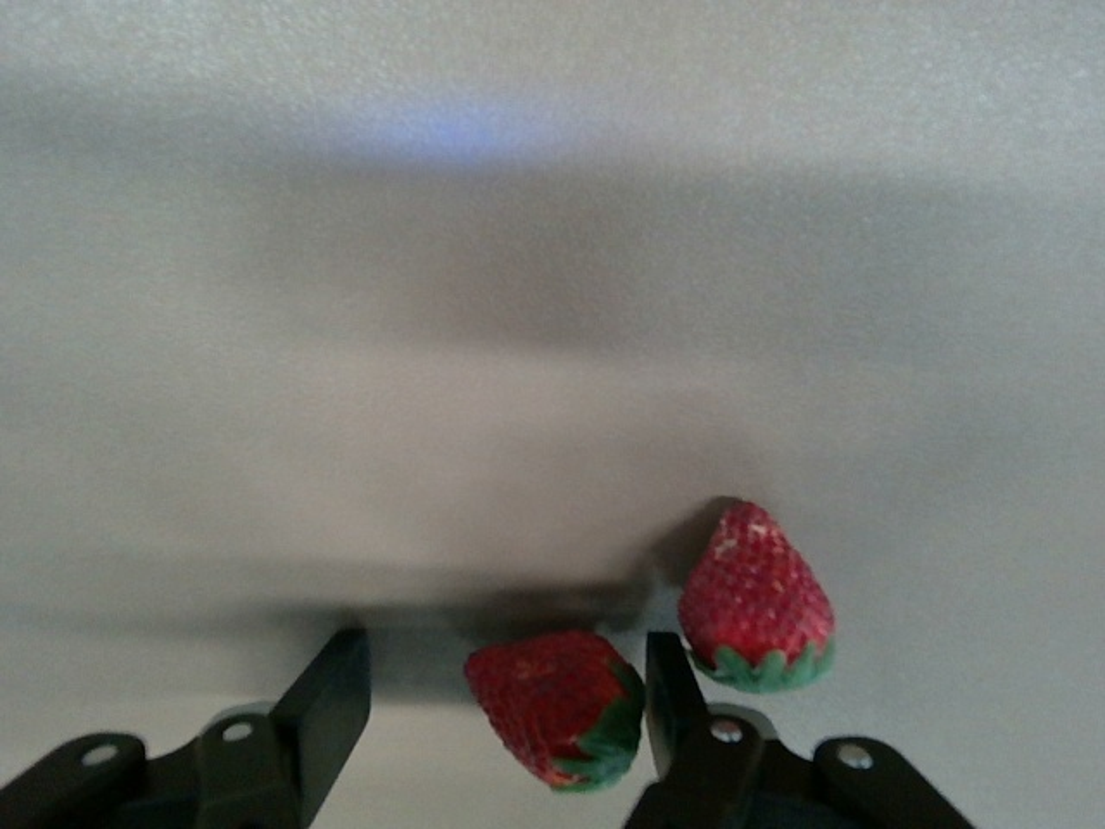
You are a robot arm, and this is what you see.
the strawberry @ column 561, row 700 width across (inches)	1.2
